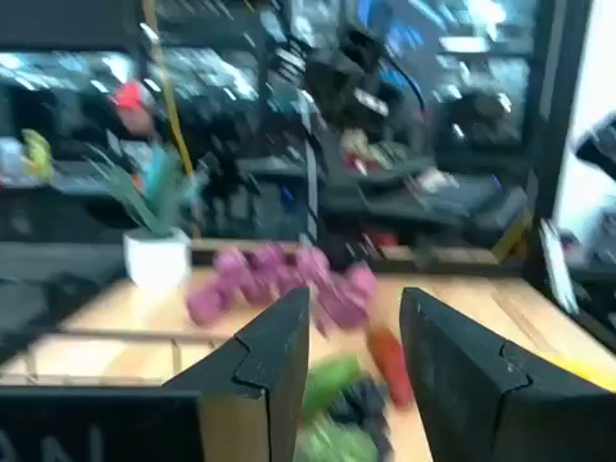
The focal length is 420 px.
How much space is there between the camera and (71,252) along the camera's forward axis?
11.005ft

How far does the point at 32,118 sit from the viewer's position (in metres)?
3.501

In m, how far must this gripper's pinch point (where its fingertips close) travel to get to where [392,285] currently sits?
0.716

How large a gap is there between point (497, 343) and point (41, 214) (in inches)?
152.19

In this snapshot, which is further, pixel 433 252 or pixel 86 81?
pixel 86 81

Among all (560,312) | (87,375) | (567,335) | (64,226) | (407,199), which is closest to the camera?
(87,375)

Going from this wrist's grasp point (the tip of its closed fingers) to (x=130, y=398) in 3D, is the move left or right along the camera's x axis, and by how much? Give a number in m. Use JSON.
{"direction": "left", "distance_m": 0.028}

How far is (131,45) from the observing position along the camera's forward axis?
3347 mm

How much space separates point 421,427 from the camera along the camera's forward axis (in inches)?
15.86

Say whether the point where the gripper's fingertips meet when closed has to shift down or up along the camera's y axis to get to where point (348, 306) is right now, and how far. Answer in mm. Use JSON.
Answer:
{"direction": "down", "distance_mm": 89}

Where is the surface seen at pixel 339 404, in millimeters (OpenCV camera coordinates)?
(27, 147, 348)

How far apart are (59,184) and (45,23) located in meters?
1.327

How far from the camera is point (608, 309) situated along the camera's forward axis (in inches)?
32.92

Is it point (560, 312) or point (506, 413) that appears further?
point (560, 312)

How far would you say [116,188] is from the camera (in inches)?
28.03

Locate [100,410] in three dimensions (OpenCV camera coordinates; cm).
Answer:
(-1.7, 1.5, 3.5)

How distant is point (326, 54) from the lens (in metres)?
0.586

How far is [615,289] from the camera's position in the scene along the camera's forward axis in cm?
83.1

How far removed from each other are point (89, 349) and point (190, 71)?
316.9cm

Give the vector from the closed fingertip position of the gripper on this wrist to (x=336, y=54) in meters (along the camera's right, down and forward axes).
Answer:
(0.028, -0.270, 0.477)

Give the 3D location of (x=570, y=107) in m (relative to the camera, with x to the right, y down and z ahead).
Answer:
(0.493, -0.233, 0.760)

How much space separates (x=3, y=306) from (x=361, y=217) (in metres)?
2.846

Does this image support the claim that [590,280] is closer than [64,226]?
Yes

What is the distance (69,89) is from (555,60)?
3.669 meters

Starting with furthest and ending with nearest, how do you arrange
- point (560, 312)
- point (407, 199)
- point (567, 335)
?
point (407, 199), point (560, 312), point (567, 335)

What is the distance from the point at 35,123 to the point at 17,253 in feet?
3.593

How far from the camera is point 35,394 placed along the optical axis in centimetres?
3.5
